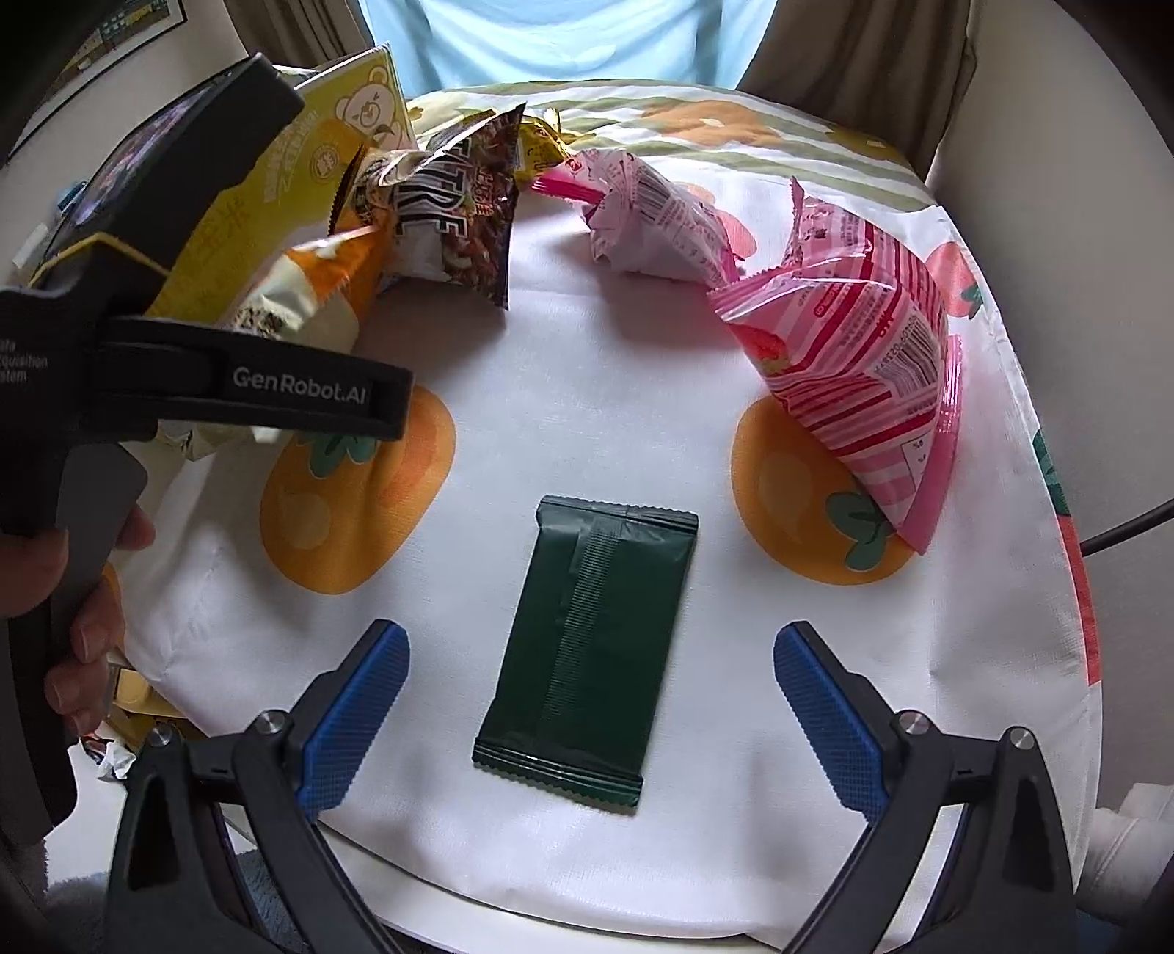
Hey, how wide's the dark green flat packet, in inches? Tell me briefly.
Roughly 1.9 inches.
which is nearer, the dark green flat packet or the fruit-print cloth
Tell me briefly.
The closer one is the dark green flat packet.
